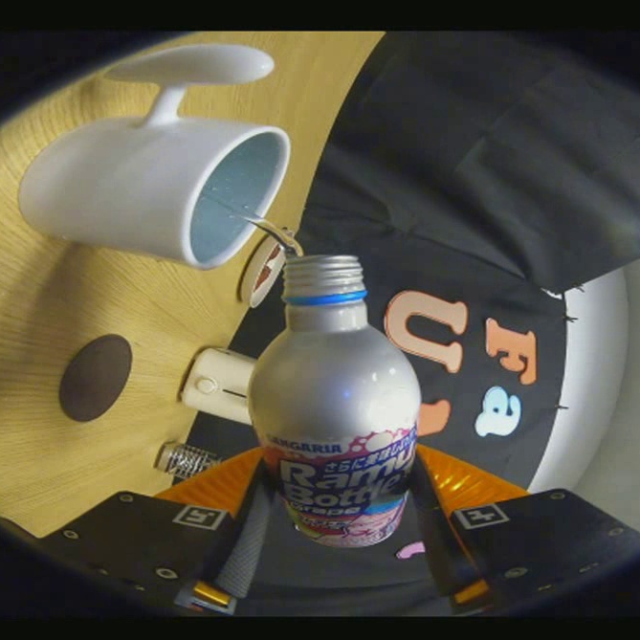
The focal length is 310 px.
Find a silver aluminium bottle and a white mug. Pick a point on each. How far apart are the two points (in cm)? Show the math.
Silver aluminium bottle: at (336, 383), depth ≈ 9.3 cm
White mug: at (136, 187), depth ≈ 7.4 cm
Offset in the image plane ≈ 9.5 cm
Depth offset = 9.3 - 7.4 = 1.9 cm
Straight-line distance = √(offset in the image plane² + depth offset²) = √(9.5² + 1.9²) = 9.7 cm
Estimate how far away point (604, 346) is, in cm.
134.0
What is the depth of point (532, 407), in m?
1.04
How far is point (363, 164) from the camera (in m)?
0.77
